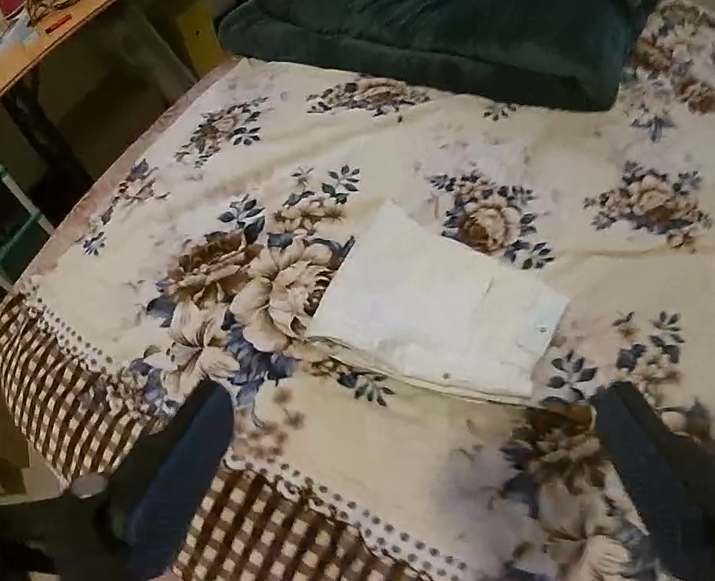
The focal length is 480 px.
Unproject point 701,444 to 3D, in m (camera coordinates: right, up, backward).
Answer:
(0.438, -0.215, -0.488)

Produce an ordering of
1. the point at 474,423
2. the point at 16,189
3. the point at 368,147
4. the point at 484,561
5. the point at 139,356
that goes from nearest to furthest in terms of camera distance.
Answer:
the point at 484,561
the point at 474,423
the point at 139,356
the point at 368,147
the point at 16,189

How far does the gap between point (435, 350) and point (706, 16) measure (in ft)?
4.024

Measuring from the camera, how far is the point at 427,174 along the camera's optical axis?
2.379ft

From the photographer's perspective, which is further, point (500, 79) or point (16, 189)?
point (16, 189)

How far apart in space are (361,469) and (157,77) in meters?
1.416

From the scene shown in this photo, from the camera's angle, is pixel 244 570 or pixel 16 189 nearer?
pixel 244 570

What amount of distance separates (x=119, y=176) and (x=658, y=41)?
1231mm

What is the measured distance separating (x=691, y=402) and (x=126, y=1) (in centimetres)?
167.3

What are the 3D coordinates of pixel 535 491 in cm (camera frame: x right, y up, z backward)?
(19.8, -23.7, -49.5)

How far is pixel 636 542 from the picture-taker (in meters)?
0.443

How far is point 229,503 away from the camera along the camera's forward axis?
526 millimetres

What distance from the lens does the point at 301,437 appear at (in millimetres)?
560

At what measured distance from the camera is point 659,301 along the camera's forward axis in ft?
1.944

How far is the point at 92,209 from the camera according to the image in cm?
81.4

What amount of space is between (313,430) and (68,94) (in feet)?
5.088

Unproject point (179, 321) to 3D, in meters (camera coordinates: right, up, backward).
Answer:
(-0.256, -0.047, -0.657)

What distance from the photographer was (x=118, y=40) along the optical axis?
1.209 metres

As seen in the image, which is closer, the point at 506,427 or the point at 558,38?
the point at 506,427

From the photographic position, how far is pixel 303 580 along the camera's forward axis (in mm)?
475

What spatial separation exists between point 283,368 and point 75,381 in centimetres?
33.7

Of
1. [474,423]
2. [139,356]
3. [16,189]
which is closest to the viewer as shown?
[474,423]

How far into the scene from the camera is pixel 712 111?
2.445ft
